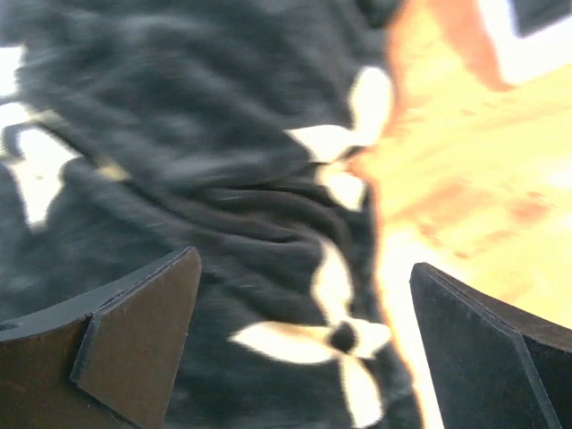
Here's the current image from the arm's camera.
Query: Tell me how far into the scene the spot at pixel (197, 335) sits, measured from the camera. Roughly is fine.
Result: 0.23 m
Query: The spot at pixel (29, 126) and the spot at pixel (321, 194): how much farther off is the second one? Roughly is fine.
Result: 0.08 m
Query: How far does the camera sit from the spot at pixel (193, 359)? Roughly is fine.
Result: 0.23 m
